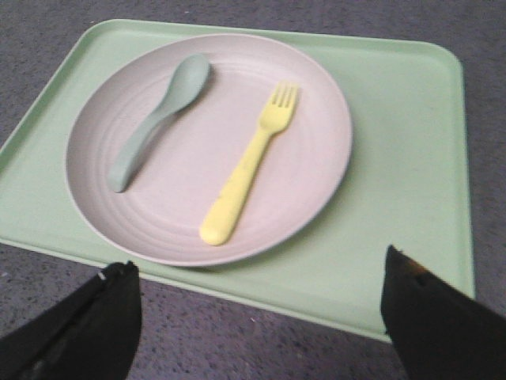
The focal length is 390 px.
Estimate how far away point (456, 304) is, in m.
0.084
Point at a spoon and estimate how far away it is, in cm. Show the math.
Location: (190, 74)
Opposite edges: (113, 190), (204, 56)
Apparent size = √((204 − 113)² + (190 − 56)²) = 162 px
True size ≈ 15.0 cm
Depth = focal length × true size ÷ apparent size = 390 × 15.0 ÷ 162 = 36.1 cm
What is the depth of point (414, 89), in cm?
34.5
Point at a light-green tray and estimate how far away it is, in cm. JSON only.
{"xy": [403, 194], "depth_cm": 29.1}
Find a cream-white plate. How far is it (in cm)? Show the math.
Location: (152, 221)
Opposite edges: (72, 196), (345, 104)
Apparent size = √((345 − 72)² + (196 − 104)²) = 288 px
True size ≈ 21.8 cm
Depth = focal length × true size ÷ apparent size = 390 × 21.8 ÷ 288 = 29.5 cm
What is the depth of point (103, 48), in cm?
42.7
